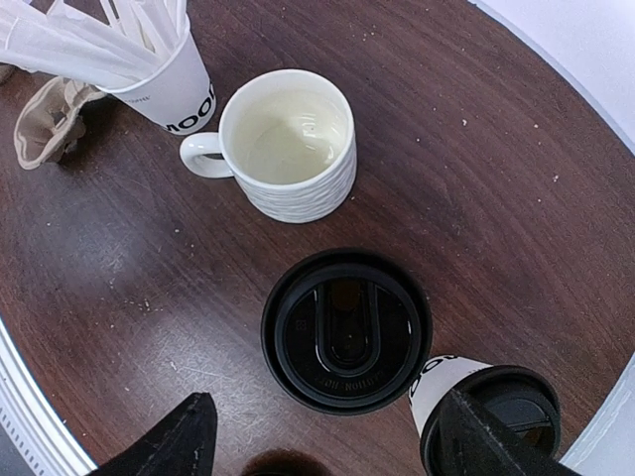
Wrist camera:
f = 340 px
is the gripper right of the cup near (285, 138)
Yes
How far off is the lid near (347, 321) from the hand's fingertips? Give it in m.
About 0.067 metres from the lid near (347, 321).
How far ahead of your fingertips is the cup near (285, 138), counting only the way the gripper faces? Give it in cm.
Roughly 23.7 centimetres ahead of the tips.
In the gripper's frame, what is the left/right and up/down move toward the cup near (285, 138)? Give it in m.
Go 0.036 metres to the left and 0.050 metres up.
